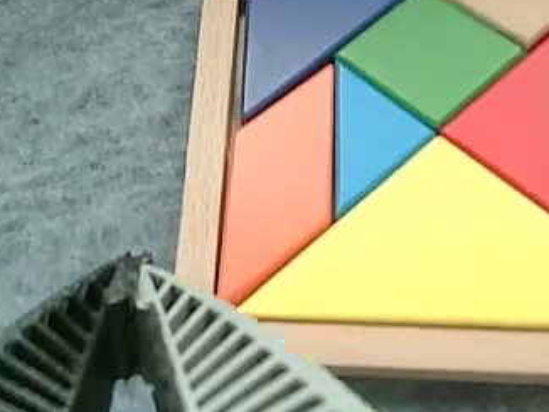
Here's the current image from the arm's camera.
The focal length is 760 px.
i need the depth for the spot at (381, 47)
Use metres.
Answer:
0.207 m
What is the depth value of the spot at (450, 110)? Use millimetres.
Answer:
195 mm
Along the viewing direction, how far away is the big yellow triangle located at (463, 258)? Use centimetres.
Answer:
17.7 cm
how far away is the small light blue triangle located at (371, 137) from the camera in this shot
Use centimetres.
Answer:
19.5 cm
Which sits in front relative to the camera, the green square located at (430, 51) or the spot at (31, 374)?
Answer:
The spot at (31, 374)
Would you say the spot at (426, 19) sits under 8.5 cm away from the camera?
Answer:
No
